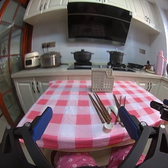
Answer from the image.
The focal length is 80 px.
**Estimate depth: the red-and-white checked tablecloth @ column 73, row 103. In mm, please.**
Around 394 millimetres.

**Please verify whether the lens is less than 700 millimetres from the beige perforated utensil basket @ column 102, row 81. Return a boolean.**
True

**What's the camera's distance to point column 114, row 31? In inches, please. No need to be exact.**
Around 36 inches.

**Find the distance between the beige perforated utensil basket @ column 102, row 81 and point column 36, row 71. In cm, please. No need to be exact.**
Around 73 centimetres.

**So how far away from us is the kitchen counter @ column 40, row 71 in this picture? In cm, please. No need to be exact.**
Around 78 centimetres.

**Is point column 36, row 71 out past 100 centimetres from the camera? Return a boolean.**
False

